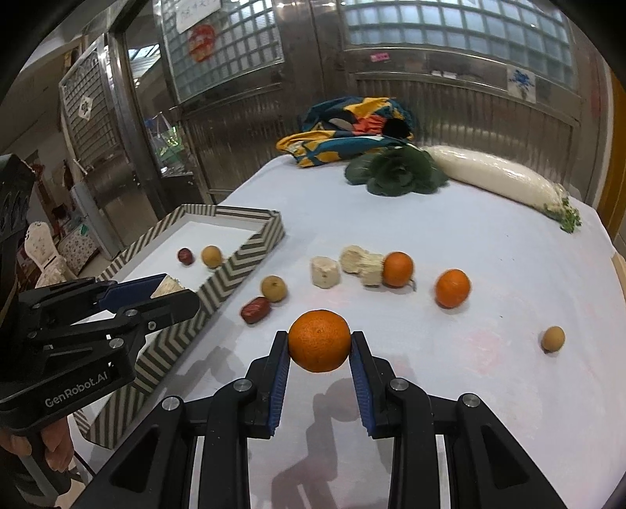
Where in the image can you see a longan? -> (273, 287)
Find the distance between the red date at (255, 310) and the camera. -> 8.2 inches
What's the camera's distance to the spot at pixel (264, 319)? -> 8.5 inches
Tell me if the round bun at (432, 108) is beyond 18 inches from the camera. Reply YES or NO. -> no round bun in view
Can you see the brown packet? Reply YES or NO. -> NO
Any idea how far the spot at pixel (328, 403) is from the spot at pixel (271, 409)? -> 3.8 inches
